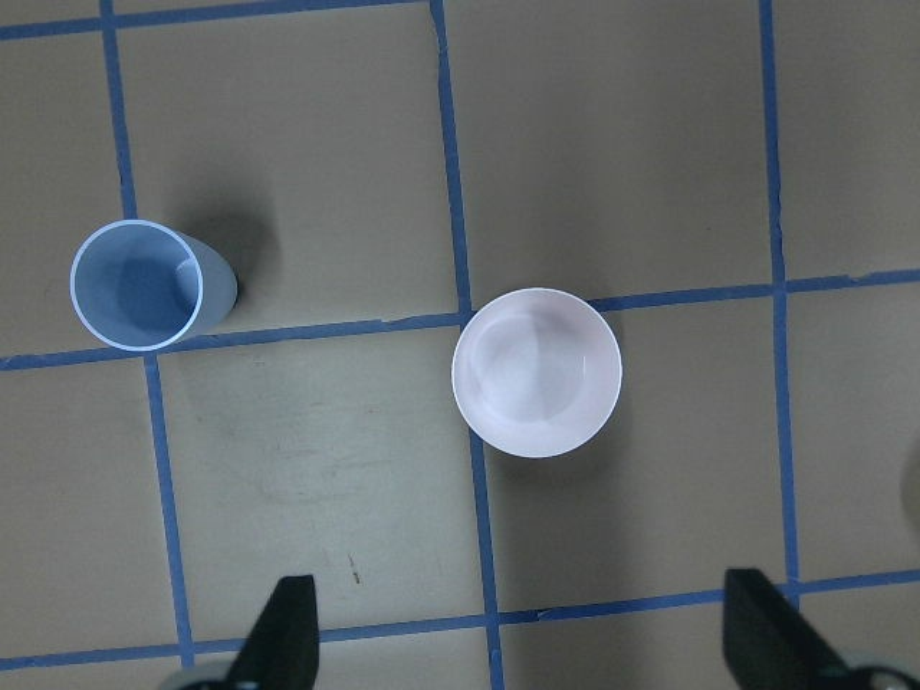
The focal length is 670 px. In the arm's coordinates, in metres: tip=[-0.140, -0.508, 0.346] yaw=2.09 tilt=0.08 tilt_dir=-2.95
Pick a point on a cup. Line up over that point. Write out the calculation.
Cup: at (151, 286)
Going straight down, the gripper lands at: (472, 412)
Gap right in the picture ≈ -0.230 m
Gap up in the picture ≈ 0.096 m
Picture right, in the arm's axes = (cos(yaw), sin(yaw)) = (cos(2.09), sin(2.09)) = (-0.496, 0.868)
Picture up, in the arm's axes = (-sin(yaw), cos(yaw)) = (-0.868, -0.496)
Move = gap right × picture right + gap up × picture up = -0.230 × (-0.496, 0.868) + 0.096 × (-0.868, -0.496) = (0.031, -0.247) m
New position = tip + move = (-0.140, -0.508) + (0.031, -0.247) = (-0.109, -0.755) m
Distance to move = √(0.031² + (-0.247)²) = 0.249 m
Lined up before moving (within 0.02 m)? 0.249 ≥ 0.02, so no
